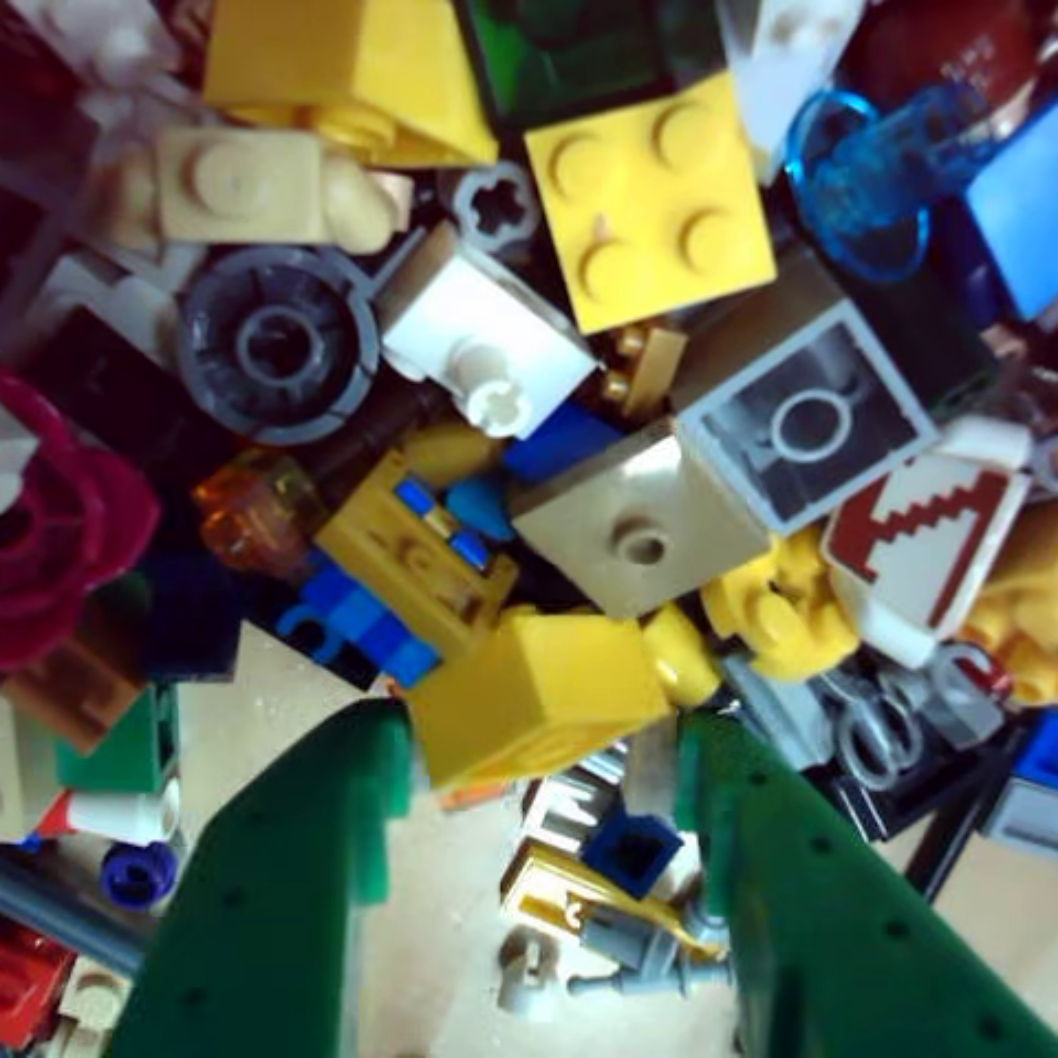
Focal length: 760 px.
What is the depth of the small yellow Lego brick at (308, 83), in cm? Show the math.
Physical size ≈ 2.3 cm
Opposite edges: (206, 83), (474, 83)
Size in pixels = 474 - 206 = 268 px
Distance = focal length · physical size / size in pixels = 760 · 2.3 / 268 = 6.5 cm
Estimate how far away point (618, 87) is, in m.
0.062
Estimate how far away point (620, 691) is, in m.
0.076
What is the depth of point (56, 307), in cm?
7.5
